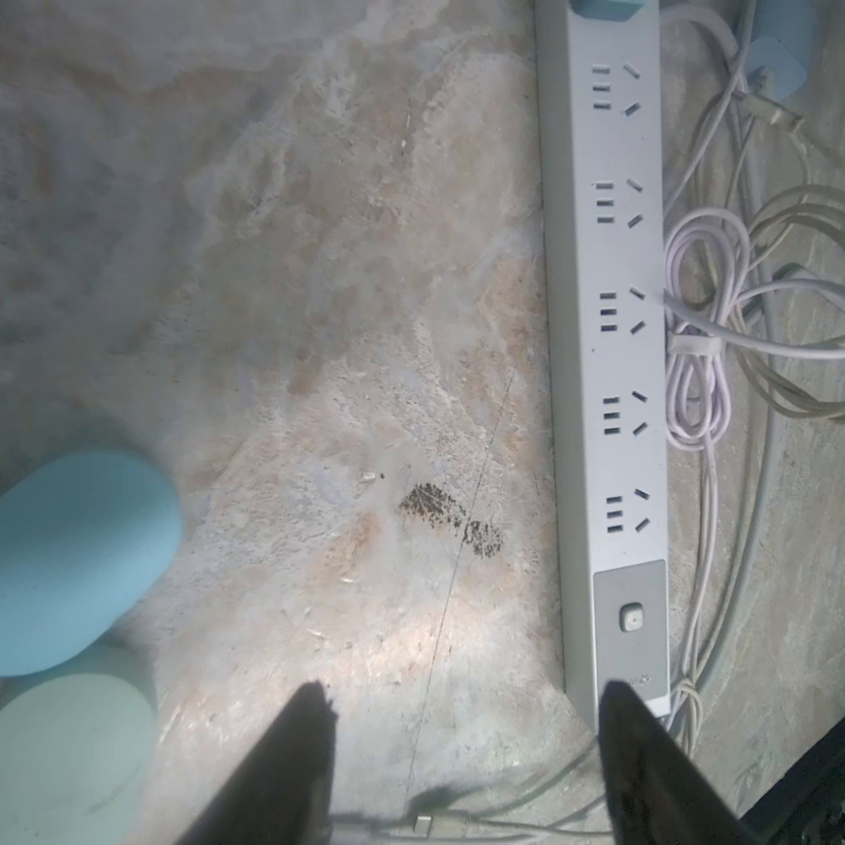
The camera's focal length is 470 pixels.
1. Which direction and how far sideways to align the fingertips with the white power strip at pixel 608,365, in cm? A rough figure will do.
right by 6
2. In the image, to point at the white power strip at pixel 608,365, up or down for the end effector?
up
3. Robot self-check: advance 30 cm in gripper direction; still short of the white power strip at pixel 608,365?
No.
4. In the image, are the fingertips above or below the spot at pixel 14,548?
Below.
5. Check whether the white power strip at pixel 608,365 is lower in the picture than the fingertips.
No.
